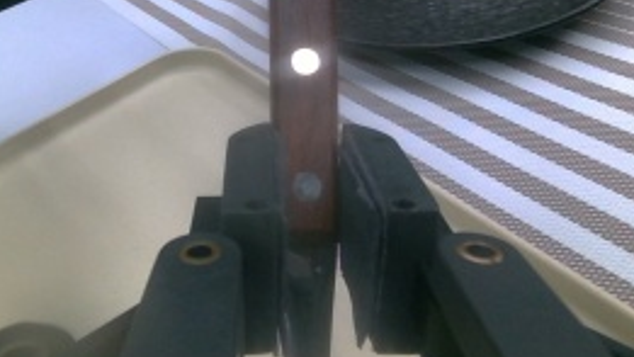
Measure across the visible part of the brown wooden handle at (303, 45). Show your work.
Real size ≈ 1.2 cm
Opposite edges: (269, 46), (333, 45)
Size in the image = √((333 - 269)² + (46 - 45)²) = 64 px
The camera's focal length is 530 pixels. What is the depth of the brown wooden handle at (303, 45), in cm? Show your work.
Distance = focal length · real size / size in the image = 530 · 1.2 / 64 = 9.9 cm
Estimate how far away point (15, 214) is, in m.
0.252
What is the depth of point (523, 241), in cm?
17.7
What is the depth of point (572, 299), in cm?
16.6
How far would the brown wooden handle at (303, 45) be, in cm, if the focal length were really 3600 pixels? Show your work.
Distance = focal length · real size / size in the image = 3600 · 1.2 / 64 = 67.5 cm
